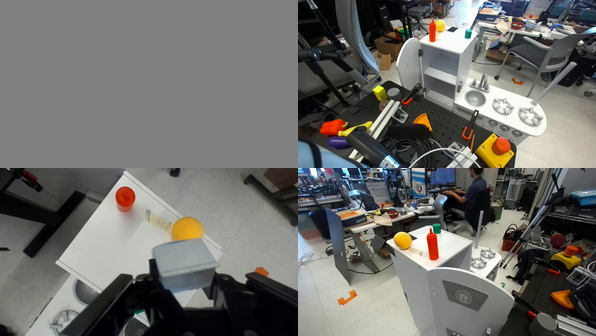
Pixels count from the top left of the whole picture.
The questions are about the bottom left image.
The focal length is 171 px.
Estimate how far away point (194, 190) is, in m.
1.25
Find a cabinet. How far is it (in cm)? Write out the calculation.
Location: (99, 249)
Opposite edges: (87, 285), (156, 195)
Size in the image = √((156 - 87)² + (285 - 195)²) = 113 px
Actual size ≈ 25.3 cm
Depth = focal length × actual size / size in the image = 171 × 25.3 / 113 = 38.3 cm
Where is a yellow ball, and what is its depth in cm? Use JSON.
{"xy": [187, 227], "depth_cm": 34.3}
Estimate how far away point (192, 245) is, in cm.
15.0
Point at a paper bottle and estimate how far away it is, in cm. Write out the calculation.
Location: (184, 260)
Opposite edges: (157, 271), (214, 258)
Size in the image = √((214 - 157)² + (271 - 258)²) = 58 px
Actual size ≈ 4.7 cm
Depth = focal length × actual size / size in the image = 171 × 4.7 / 58 = 13.9 cm
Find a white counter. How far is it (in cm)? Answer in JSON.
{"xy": [63, 301], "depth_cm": 74.6}
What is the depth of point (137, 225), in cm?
38.9
